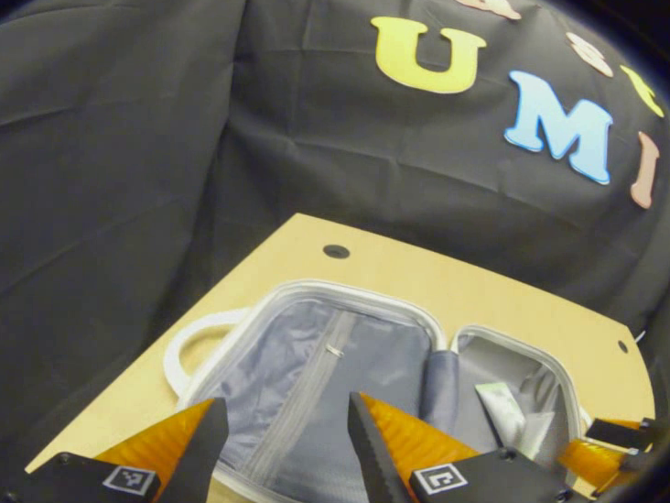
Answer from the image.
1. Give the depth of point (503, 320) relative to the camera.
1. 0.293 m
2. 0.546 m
2
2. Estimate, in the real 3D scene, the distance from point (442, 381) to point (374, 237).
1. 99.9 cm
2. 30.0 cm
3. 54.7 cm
3
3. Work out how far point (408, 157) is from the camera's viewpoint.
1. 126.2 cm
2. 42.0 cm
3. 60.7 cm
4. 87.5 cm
4
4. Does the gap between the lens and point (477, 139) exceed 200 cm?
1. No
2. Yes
1
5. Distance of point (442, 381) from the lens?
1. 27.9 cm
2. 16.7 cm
1
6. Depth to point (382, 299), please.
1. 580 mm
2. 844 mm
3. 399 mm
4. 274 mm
3
